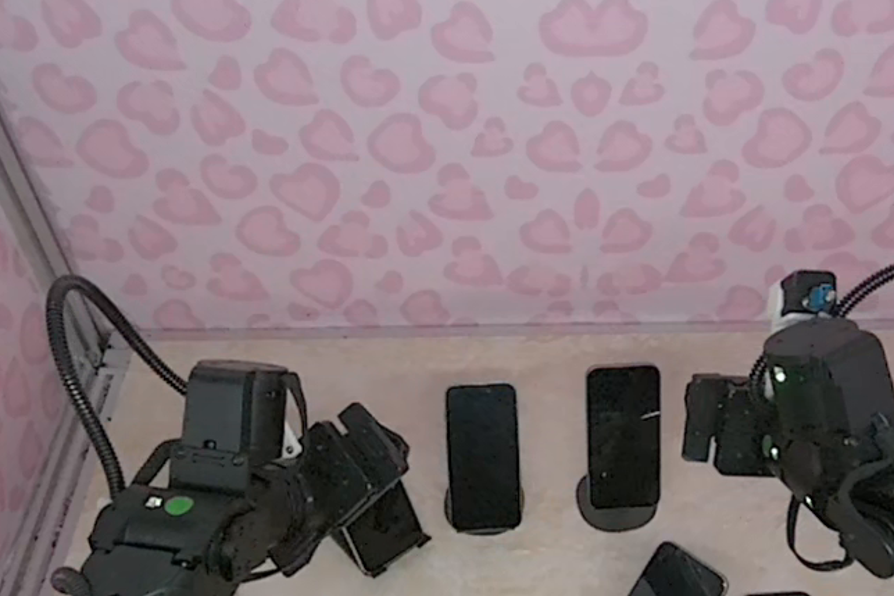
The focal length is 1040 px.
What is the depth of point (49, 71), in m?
1.000
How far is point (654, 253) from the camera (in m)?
1.184
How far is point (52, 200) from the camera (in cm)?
110.9
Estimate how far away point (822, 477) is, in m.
0.628
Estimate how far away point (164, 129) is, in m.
1.049
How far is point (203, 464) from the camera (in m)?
0.629
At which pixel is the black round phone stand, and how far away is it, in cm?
(614, 518), 106.9 cm
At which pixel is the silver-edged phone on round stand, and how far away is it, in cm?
(628, 393), 98.2 cm
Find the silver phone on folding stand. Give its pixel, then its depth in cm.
(482, 474), 99.9 cm
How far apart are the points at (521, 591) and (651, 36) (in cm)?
54.6
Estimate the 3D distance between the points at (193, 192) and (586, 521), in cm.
54.3
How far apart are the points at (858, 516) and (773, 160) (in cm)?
61.3
